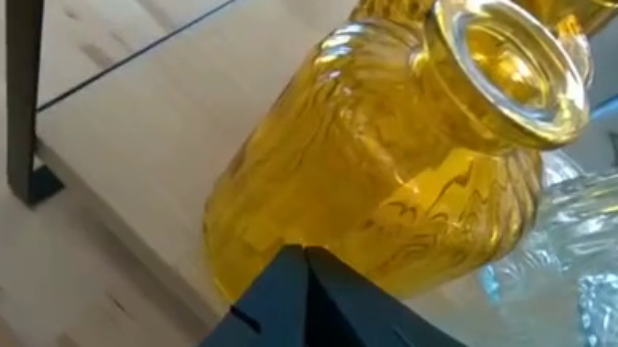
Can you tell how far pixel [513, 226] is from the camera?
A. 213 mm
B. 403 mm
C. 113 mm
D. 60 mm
C.

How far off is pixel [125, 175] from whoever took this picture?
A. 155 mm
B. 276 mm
A.

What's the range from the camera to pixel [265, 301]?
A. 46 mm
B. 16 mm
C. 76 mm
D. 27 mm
C.

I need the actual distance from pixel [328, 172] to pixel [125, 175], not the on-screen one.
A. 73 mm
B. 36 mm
A.

